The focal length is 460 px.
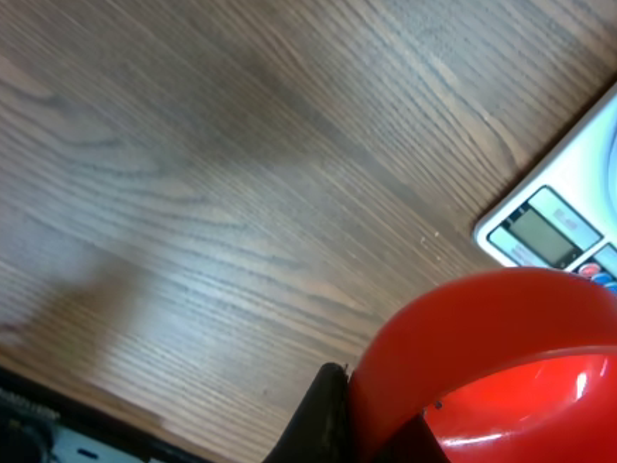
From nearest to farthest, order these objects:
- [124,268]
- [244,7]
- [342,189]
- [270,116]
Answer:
[244,7] < [270,116] < [342,189] < [124,268]

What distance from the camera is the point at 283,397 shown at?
38.7 centimetres

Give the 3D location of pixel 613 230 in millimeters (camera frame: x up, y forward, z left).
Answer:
(0, 296, -213)

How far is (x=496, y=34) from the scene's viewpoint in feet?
0.87

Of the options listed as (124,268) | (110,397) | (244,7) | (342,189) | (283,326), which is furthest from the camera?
(110,397)

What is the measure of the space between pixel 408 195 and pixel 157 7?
18.7cm

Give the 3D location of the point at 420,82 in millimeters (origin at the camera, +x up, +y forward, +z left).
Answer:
(93, 278, -70)

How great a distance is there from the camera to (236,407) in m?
0.39

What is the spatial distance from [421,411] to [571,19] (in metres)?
0.29

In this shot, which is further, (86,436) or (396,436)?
(86,436)

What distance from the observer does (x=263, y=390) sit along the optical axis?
15.07 inches

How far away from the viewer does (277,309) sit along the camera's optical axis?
1.147ft

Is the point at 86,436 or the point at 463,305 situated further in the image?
the point at 86,436

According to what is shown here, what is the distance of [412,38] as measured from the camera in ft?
0.88

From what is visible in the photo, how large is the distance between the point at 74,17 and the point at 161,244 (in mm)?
143

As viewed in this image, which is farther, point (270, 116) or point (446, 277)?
point (446, 277)

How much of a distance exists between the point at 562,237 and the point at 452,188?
0.281ft

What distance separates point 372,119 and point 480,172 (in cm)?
8.5

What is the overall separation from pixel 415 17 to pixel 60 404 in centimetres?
36.5

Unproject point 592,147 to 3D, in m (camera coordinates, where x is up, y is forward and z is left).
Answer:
(0.054, 0.271, -0.181)

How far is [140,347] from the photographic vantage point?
36.4cm

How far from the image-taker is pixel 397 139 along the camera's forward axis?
0.29m

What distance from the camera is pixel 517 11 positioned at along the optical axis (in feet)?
0.85
